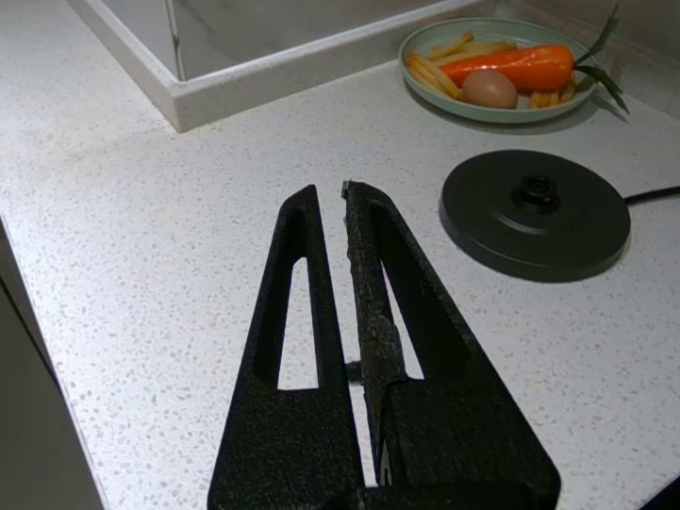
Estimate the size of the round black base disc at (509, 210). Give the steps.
Physical size ≈ 13.3 cm
Endpoints: (441, 197), (628, 234)
Apparent size = √((628 − 441)² + (234 − 197)²) = 191 px
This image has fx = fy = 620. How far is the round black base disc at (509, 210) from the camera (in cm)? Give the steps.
Distance from the camera = focal length × physical size / apparent size = 620 × 13.3 / 191 = 43.2 cm
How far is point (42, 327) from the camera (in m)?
0.417
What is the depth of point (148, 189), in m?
0.517
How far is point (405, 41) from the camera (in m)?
0.639
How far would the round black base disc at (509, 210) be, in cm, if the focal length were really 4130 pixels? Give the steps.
Distance from the camera = focal length × physical size / apparent size = 4130 × 13.3 / 191 = 287.6 cm
